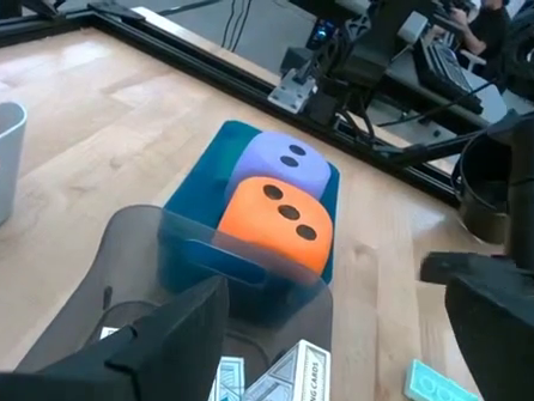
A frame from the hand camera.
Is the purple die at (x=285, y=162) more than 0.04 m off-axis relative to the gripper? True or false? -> false
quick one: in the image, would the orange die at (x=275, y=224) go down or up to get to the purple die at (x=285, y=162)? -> up
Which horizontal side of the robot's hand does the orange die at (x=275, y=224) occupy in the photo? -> left
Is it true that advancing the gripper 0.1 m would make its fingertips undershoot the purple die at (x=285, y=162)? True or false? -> true
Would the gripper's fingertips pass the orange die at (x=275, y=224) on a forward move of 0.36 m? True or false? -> true
